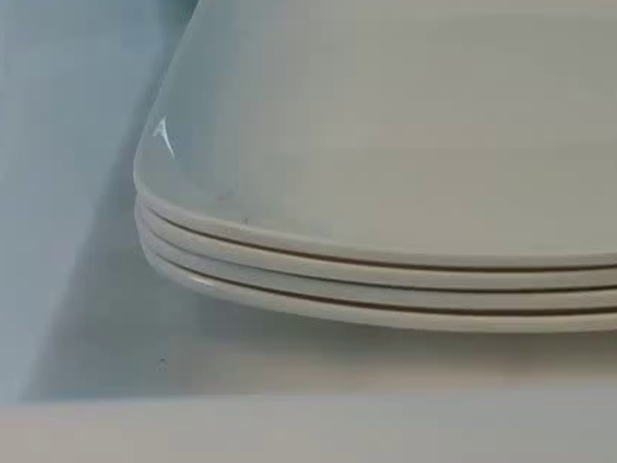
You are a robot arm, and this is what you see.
What's the range from the camera to the point at (28, 223)?
a: 417 mm
b: 781 mm
a
Could you estimate how far the point at (16, 330) is from the camera?
a: 143 mm
b: 239 mm
c: 400 mm
c
For this image, is the point at (85, 199) less than 300 mm away from the camera?
a: No
b: Yes
a
